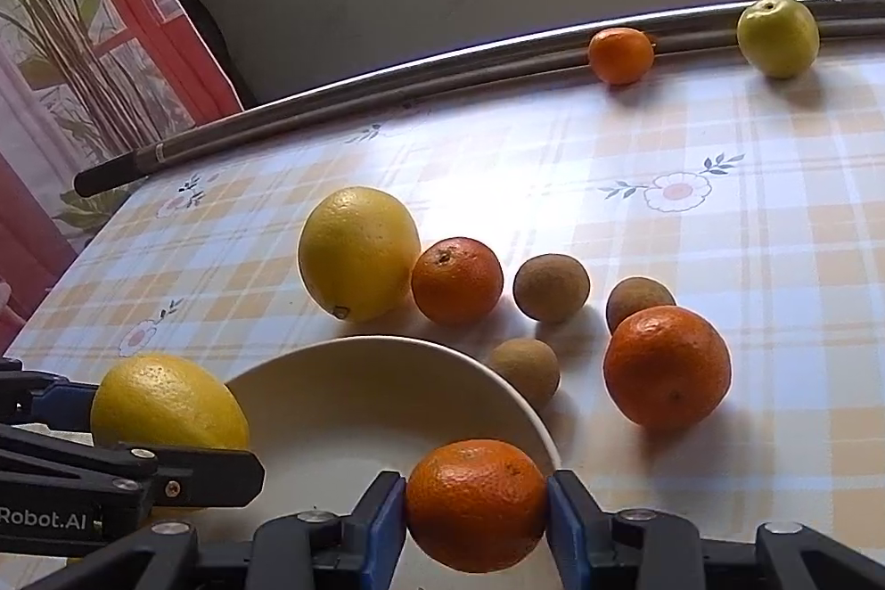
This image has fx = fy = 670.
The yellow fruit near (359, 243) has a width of 0.051 metres.
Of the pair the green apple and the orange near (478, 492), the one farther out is the green apple.
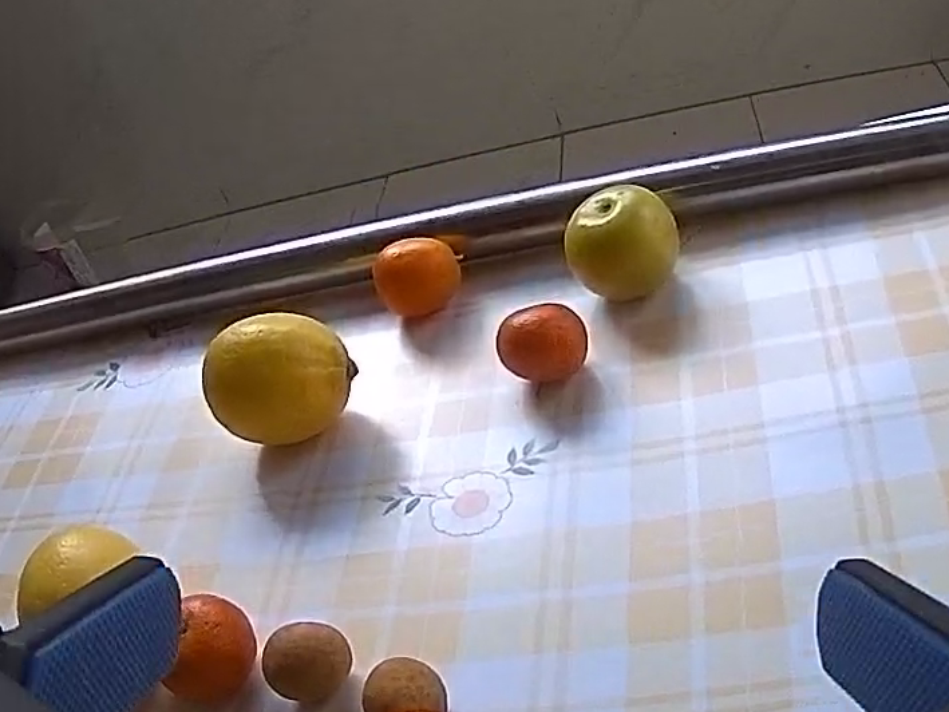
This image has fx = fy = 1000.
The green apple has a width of 0.047 metres.
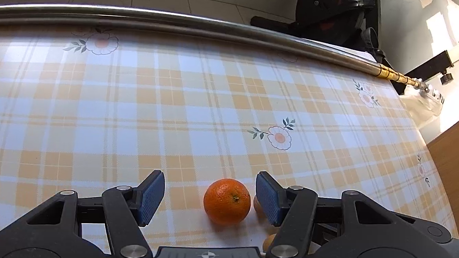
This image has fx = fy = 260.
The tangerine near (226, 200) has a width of 0.037 metres.
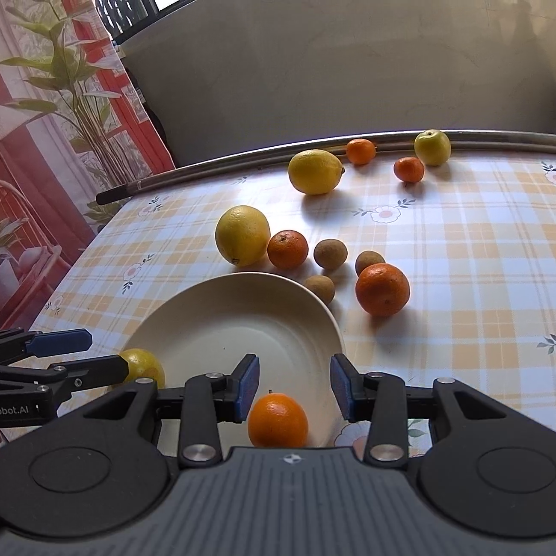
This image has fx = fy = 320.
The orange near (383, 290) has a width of 0.039 metres.
